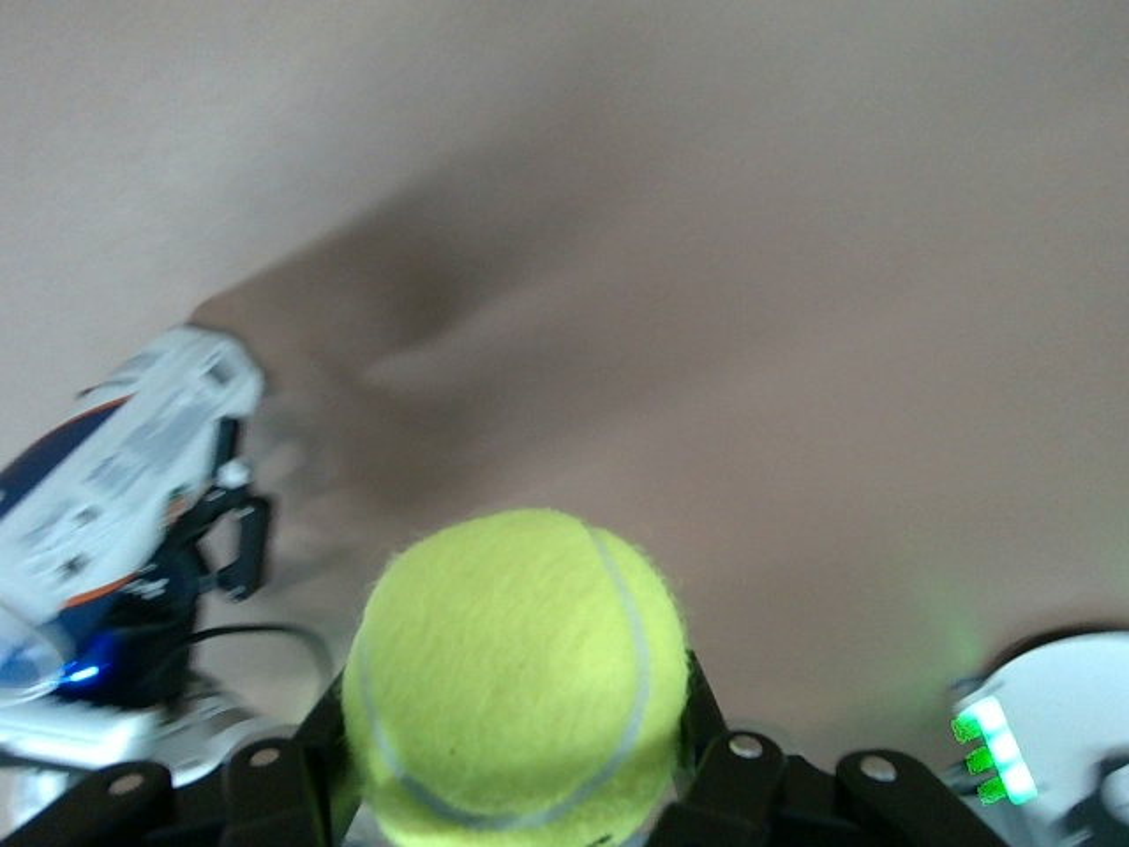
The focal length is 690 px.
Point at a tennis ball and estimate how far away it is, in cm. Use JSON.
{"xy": [515, 680], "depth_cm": 11.8}
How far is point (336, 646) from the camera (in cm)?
65.0
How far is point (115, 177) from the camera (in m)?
0.37
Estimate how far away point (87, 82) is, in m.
0.34
